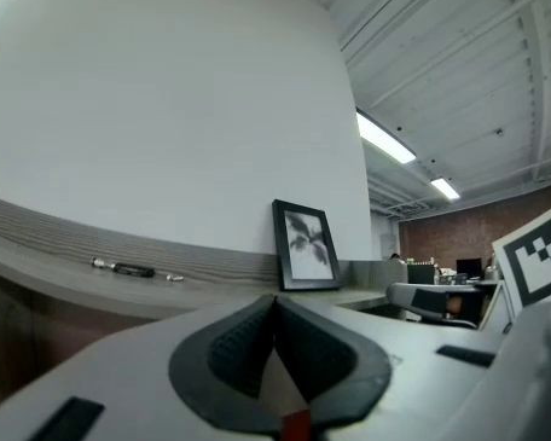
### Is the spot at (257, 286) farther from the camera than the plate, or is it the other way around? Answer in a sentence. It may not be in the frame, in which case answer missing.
missing

